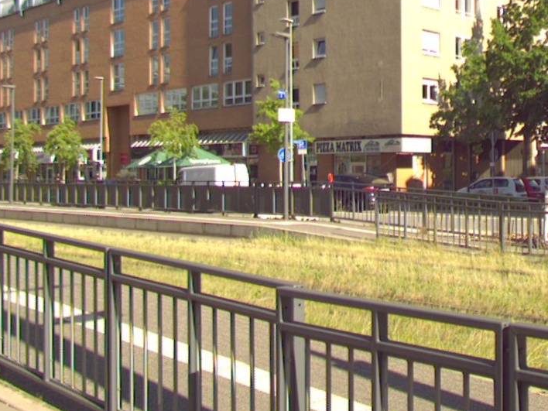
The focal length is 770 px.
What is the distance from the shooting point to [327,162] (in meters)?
48.3

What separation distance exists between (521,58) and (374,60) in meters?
8.30

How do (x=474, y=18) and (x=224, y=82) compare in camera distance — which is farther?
(x=224, y=82)

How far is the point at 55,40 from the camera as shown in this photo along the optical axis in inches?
2923

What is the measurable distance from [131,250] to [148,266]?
1554mm

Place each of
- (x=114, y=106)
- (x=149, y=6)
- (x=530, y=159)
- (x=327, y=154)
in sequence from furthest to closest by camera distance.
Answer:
(x=114, y=106)
(x=149, y=6)
(x=530, y=159)
(x=327, y=154)

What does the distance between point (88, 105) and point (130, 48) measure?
26.9 feet

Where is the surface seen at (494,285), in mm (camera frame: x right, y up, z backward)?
(2878, -1029, -9906)

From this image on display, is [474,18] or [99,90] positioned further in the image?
[99,90]

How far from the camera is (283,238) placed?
642 inches

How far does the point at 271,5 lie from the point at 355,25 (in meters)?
7.85

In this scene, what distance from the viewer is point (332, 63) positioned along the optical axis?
45.9m

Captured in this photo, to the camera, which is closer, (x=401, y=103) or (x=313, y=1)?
(x=401, y=103)

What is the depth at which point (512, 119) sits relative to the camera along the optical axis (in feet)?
139

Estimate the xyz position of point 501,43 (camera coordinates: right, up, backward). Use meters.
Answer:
(12.58, 8.67, -41.22)

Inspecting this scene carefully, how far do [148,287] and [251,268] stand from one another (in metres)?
2.05

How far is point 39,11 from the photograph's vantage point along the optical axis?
7658 cm

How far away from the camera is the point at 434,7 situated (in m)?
44.1

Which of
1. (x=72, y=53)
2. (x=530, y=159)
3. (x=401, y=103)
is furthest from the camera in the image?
(x=72, y=53)

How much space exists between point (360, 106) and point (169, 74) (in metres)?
20.8

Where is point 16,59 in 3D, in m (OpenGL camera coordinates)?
(-25.43, 14.27, -80.58)

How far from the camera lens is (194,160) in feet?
164

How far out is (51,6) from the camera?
75.0 m
